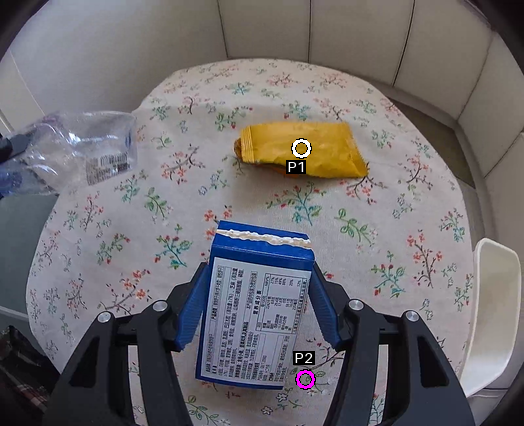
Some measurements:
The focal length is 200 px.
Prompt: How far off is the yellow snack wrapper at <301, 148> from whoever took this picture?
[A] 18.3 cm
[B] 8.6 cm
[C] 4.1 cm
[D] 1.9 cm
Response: A

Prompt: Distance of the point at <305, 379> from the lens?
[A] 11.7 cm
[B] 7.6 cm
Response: A

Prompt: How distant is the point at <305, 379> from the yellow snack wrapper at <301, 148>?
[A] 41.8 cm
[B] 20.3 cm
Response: B

